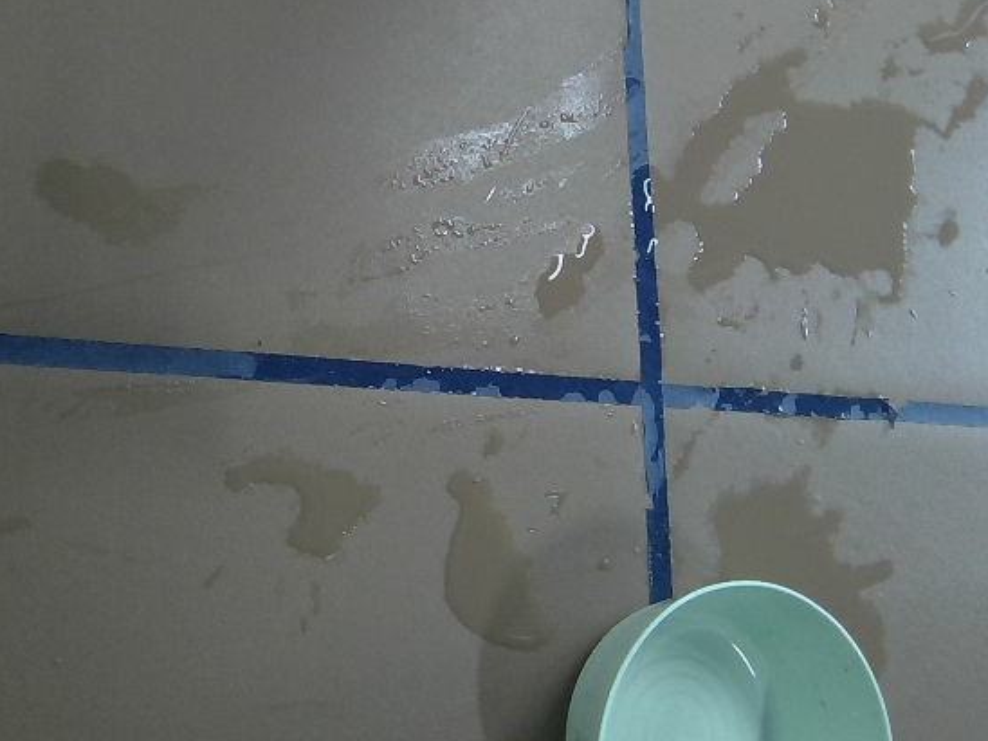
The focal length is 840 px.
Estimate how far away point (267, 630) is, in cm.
28.0
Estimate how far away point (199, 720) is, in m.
0.268
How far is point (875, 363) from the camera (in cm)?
38.5
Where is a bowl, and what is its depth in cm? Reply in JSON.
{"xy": [738, 675], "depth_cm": 32.4}
